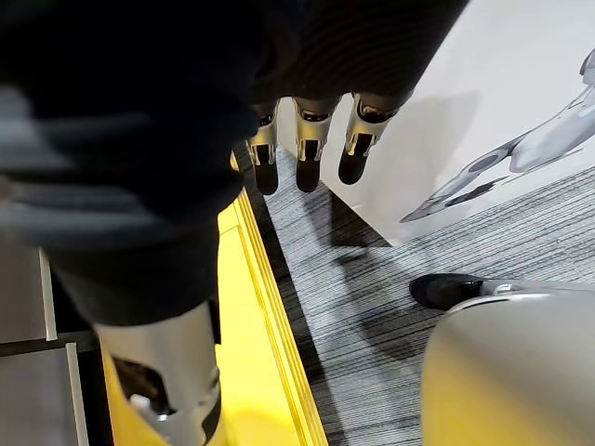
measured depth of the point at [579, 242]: 43cm.
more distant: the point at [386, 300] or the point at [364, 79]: The point at [386, 300].
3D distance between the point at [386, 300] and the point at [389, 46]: 55cm.
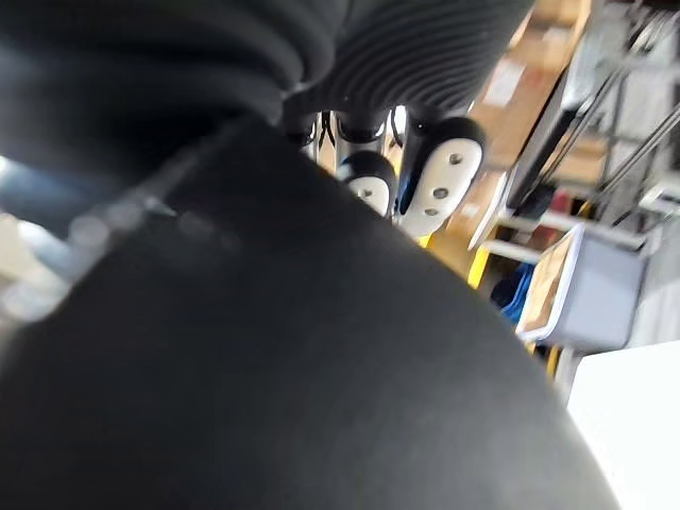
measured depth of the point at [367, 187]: 10cm.
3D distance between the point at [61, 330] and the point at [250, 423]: 4cm.
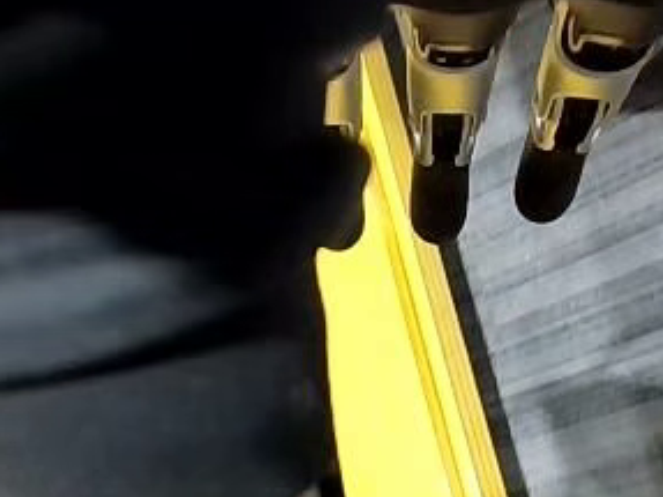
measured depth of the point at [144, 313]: 6cm.
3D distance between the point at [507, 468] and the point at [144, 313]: 59cm.
